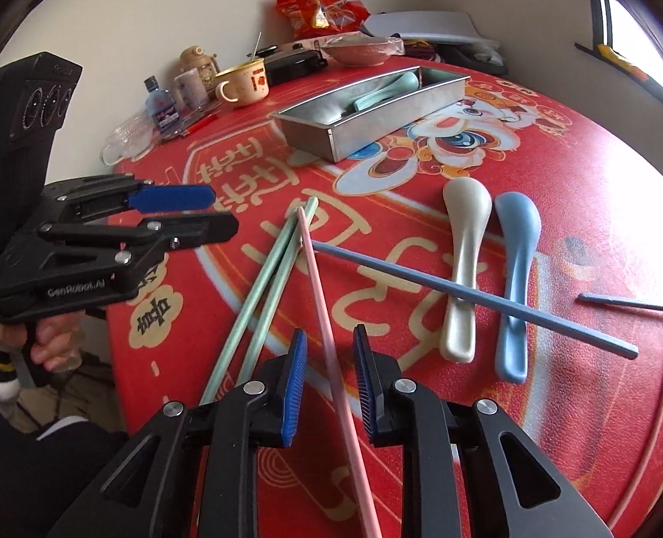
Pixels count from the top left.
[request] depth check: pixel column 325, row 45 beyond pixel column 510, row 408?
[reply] Yes
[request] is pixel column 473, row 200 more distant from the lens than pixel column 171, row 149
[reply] No
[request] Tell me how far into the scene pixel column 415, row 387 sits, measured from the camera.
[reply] 7.4 cm
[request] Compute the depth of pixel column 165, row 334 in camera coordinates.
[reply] 14.9 cm
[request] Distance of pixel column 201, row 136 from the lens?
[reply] 37.1 cm
